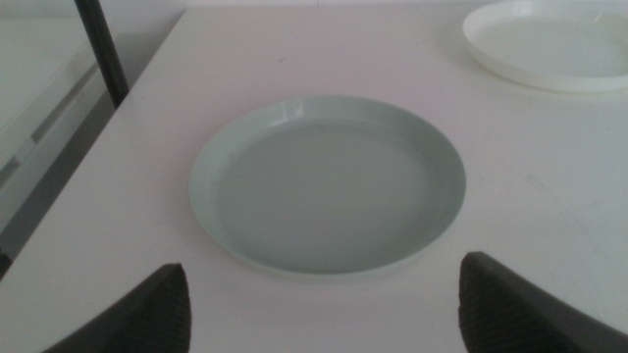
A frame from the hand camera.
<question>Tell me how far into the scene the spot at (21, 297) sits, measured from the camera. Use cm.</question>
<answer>Roughly 26.5 cm.</answer>
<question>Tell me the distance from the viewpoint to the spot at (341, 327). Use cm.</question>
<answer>Its depth is about 24.3 cm.</answer>
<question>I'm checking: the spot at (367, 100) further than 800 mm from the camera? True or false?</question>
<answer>false</answer>
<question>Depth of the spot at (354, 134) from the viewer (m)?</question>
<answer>About 0.370 m.</answer>
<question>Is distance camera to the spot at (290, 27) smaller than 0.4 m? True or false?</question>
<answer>false</answer>
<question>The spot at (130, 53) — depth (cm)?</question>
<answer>Looks like 64.2 cm.</answer>
